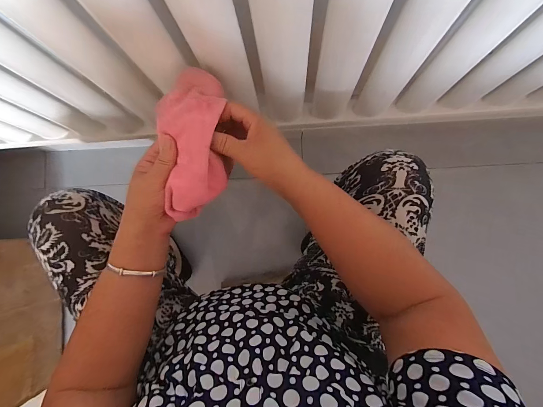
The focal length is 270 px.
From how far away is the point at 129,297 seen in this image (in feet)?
1.045

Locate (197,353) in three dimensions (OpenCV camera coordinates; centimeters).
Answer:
(-8.4, 16.9, 31.0)

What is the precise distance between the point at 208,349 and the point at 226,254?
1.892 ft

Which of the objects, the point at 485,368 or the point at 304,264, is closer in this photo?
the point at 485,368

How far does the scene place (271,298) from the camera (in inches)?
15.88

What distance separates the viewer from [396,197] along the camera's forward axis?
0.336 meters

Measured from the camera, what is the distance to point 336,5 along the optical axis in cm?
25.9

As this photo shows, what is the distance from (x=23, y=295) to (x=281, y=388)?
75.5 cm

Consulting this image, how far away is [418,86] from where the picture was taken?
0.418 metres

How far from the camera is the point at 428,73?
0.376 m

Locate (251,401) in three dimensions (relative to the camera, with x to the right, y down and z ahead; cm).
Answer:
(-1.8, 18.0, 25.0)

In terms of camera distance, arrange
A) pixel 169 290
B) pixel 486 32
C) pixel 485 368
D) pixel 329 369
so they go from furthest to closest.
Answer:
pixel 169 290 → pixel 486 32 → pixel 329 369 → pixel 485 368

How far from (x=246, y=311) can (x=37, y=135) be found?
518mm

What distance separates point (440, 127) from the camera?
78.1 centimetres

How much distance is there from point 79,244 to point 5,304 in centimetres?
48.3

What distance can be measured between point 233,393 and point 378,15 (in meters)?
0.394

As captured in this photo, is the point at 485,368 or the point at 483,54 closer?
the point at 485,368

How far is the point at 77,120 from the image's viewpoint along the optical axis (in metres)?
0.464

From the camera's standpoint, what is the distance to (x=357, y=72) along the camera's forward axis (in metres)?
0.369

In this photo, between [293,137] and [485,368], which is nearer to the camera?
[485,368]

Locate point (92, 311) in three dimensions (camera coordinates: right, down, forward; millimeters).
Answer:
(-200, 121, 307)

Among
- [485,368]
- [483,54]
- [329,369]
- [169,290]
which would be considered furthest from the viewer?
[169,290]

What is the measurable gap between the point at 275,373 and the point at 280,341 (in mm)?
40
